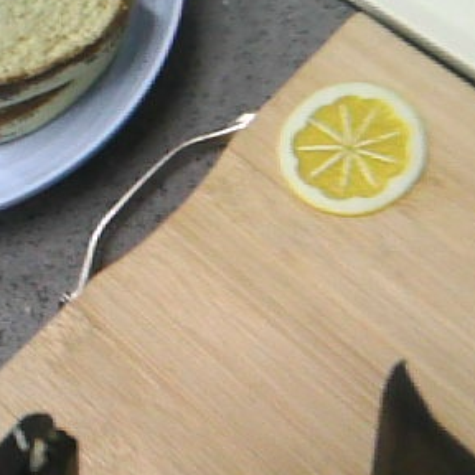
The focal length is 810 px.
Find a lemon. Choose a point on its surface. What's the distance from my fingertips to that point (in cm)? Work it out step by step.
Where the fingertips would meet: at (225, 467), depth ≈ 11.7 cm
Lemon: at (353, 139), depth ≈ 32.5 cm
Ahead = object depth - fingertip depth = 32.5 - 11.7 = 20.8 cm
Right of the fingertips ≈ 5.7 cm
Down from the fingertips ≈ -7.4 cm
Distance = sqrt(ahead^2 + right^2 + down^2) = sqrt(20.8^2 + 5.7^2 + (-7.4)^2) = 22.8 cm
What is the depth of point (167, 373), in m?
0.302
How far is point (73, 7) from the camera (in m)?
0.326
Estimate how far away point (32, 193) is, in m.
0.320
